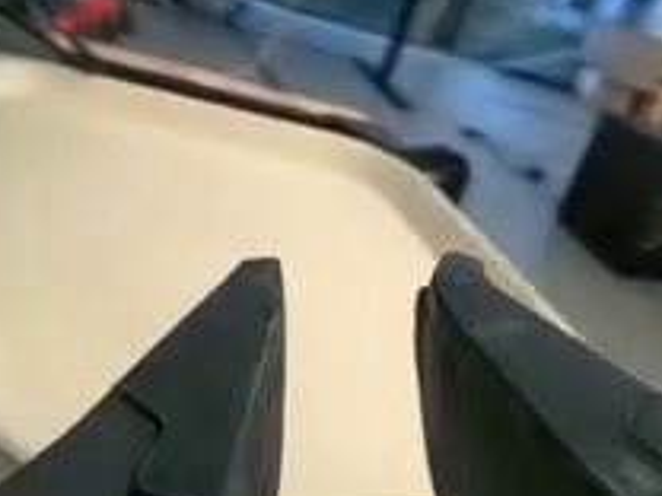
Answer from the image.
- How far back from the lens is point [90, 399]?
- approximately 16.9 inches
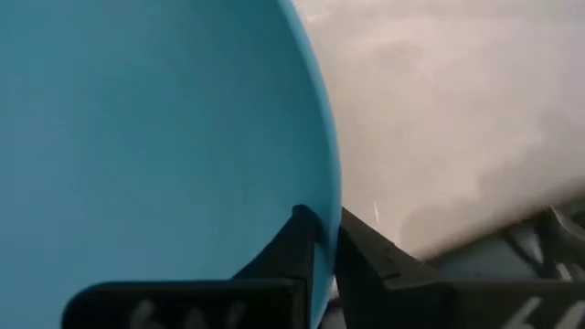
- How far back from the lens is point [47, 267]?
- approximately 5.1 inches
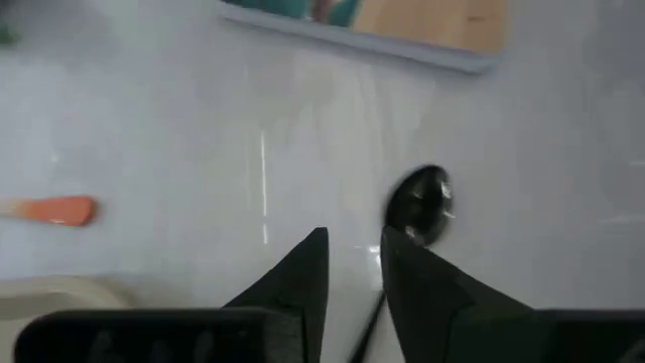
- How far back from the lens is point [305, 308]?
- approximately 2.4 inches
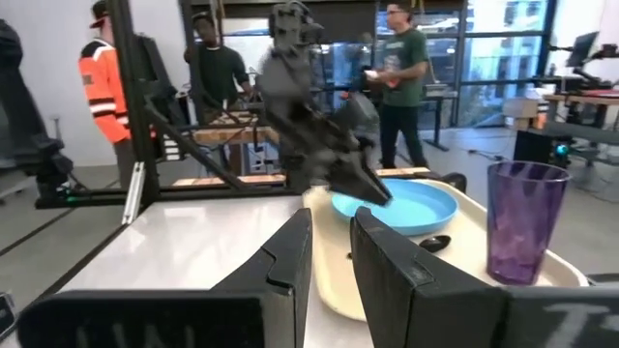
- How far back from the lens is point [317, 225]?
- approximately 24.8 inches
